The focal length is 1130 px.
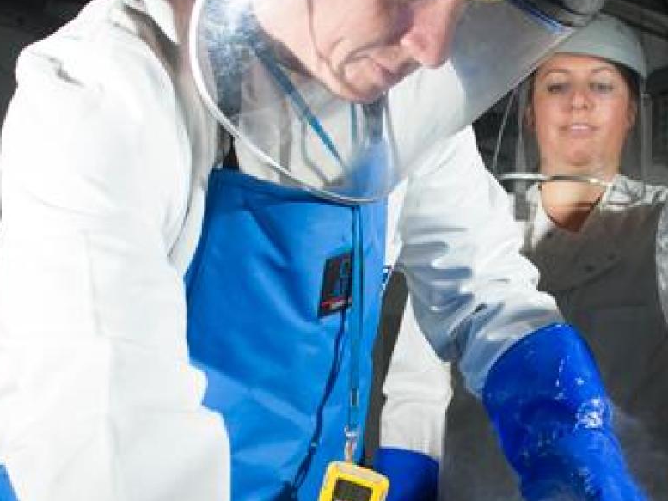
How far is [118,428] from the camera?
874mm

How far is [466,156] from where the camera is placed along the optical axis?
1.50 m

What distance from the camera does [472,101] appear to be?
1.23 meters

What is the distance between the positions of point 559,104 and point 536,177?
0.20 m

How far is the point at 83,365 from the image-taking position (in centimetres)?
89

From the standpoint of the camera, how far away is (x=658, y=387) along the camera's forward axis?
79.0 inches

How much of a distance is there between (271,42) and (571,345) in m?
0.55

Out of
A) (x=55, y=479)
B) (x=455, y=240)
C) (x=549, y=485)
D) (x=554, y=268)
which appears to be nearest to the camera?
(x=55, y=479)

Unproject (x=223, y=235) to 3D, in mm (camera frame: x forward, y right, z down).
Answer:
(1188, -111, -15)

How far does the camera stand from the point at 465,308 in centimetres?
152

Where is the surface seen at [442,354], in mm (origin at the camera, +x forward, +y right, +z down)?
(1596, 153, 147)

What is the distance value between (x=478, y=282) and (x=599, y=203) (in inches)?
32.1

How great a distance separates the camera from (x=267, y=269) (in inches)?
48.0

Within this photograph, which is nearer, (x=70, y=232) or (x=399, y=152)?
(x=70, y=232)

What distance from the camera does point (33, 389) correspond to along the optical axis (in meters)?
0.91

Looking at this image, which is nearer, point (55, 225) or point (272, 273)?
point (55, 225)

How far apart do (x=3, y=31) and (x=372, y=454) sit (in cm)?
303

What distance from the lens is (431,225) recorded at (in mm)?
1501

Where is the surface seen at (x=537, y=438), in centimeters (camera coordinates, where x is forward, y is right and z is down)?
(132, 24, 22)

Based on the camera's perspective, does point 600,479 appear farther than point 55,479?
Yes

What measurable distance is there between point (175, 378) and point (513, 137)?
181cm

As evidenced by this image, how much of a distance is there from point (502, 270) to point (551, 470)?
1.08 ft

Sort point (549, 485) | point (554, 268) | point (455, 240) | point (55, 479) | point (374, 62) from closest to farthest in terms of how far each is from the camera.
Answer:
point (55, 479) < point (374, 62) < point (549, 485) < point (455, 240) < point (554, 268)
